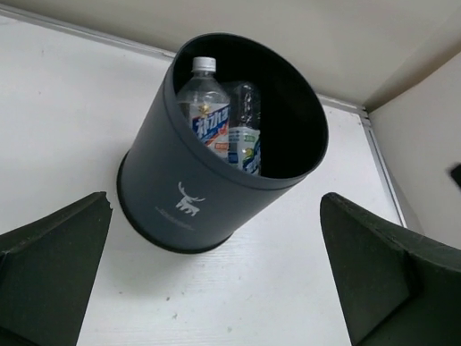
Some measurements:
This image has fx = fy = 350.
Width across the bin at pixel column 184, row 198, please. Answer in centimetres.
19.6

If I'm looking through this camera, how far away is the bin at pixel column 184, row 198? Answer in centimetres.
42.9

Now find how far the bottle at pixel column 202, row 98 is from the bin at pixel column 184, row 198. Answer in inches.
5.0

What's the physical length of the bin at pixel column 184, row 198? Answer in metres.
0.334

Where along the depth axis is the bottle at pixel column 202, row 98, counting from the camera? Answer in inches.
17.2

